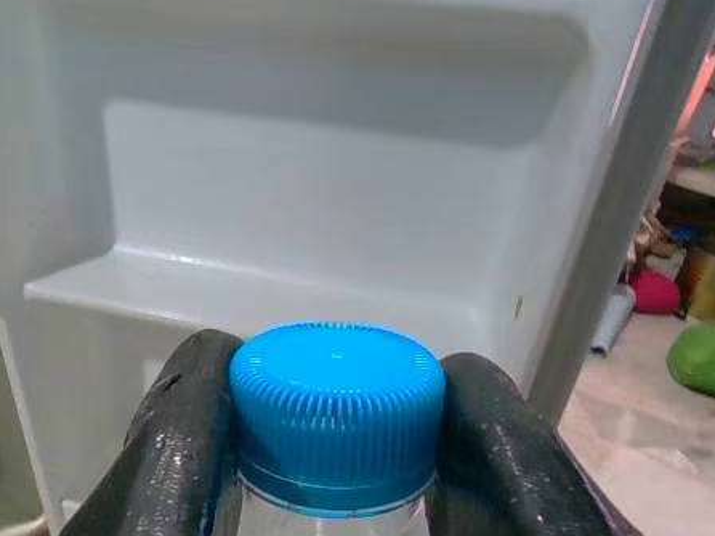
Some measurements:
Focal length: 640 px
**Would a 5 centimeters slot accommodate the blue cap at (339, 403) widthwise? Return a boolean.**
true

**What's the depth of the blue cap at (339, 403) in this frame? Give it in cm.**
Approximately 7.7 centimeters.

